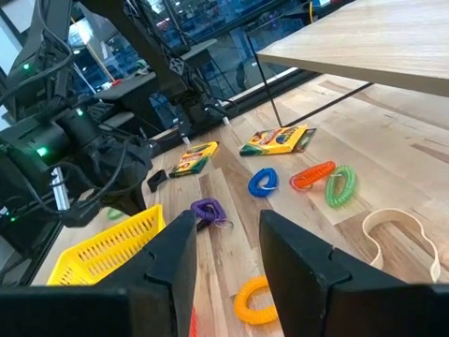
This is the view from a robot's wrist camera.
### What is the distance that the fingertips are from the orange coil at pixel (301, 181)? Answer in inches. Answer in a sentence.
The orange coil at pixel (301, 181) is located 11.6in from the end effector's fingertips.

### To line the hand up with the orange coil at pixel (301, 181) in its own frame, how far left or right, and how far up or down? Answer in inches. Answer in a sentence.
To center the orange coil at pixel (301, 181) on the tool axis, the gripper moves 4.2in to the right and 3.6in down.

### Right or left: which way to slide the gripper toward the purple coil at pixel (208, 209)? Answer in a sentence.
With respect to the fingers, the purple coil at pixel (208, 209) is located on the left.

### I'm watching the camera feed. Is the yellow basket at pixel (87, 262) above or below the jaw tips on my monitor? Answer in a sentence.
In the image, the yellow basket at pixel (87, 262) is below the jaw tips.

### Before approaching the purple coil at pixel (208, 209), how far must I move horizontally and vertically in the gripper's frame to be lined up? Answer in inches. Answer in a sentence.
The sideways and vertical offset from the gripper's axis to the purple coil at pixel (208, 209) is 0.4in to the left and 5.7in down.

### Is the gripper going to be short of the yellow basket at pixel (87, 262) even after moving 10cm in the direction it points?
yes

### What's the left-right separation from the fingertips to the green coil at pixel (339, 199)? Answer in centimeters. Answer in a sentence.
Measured left/right from the fingertips, the green coil at pixel (339, 199) sits 13.1cm to the right.

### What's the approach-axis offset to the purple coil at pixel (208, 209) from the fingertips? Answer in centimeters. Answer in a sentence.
Ignoring sideways offset, the purple coil at pixel (208, 209) is ahead of the fingertips along the gripper's pointing direction by 28.0cm.

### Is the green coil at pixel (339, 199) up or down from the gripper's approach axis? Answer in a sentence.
In gripper coordinates, the vertical direction toward the green coil at pixel (339, 199) is down.

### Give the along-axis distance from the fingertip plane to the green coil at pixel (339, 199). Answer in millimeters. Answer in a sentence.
Along the gripper's pointing direction, the green coil at pixel (339, 199) lies ahead of the fingertips by 199mm.

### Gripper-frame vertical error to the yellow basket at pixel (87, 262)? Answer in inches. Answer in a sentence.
In the gripper's own frame, the vertical correction needed to align with the yellow basket at pixel (87, 262) is 8.0in down.

